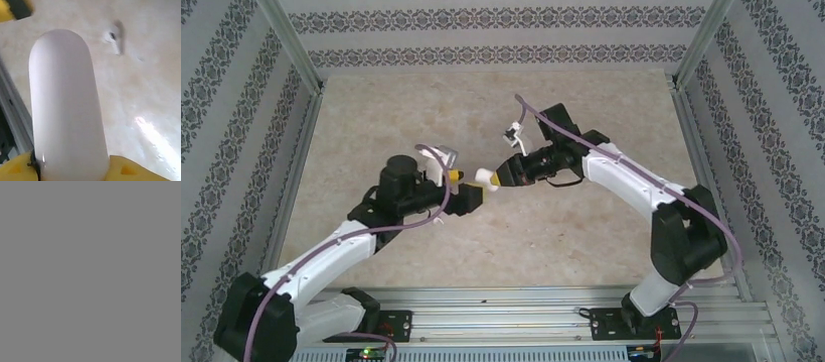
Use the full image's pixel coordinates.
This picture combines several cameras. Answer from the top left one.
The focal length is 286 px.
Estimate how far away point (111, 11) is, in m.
0.317
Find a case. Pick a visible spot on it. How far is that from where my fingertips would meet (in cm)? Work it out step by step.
Where the fingertips would meet: at (73, 173), depth ≈ 9.3 cm
Case: at (64, 106), depth ≈ 8.0 cm
Forward = object depth - fingertip depth = 8.0 - 9.3 = -1.3 cm
Right of the fingertips ≈ -0.3 cm
Down from the fingertips ≈ -2.4 cm
Total distance = sqrt(forward^2 + right^2 + down^2) = sqrt((-1.3)^2 + (-0.3)^2 + (-2.4)^2) = 2.7 cm
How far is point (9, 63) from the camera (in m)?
0.468
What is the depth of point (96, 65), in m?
0.325
